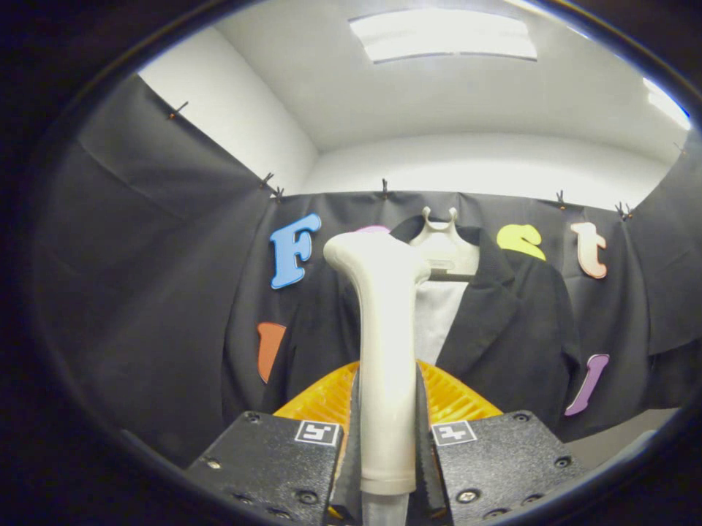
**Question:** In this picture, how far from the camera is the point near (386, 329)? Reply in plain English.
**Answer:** The camera depth at the point near (386, 329) is 12.2 centimetres.

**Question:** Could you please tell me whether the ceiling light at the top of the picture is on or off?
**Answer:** On

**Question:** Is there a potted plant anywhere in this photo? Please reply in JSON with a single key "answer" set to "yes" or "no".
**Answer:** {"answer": "no"}

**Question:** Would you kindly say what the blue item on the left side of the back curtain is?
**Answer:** A letter F

